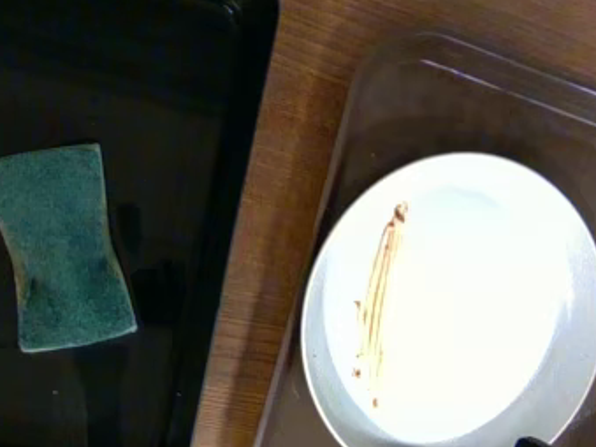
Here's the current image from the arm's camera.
Which would be less likely to stick out past the edges of a small coaster if placed on it, the green sponge seen at 43,185 or the streaked round white plate seen at 500,294? -> The green sponge
Is the green sponge seen at 43,185 less likely than the streaked round white plate seen at 500,294 to fit entirely within the robot hand? -> No
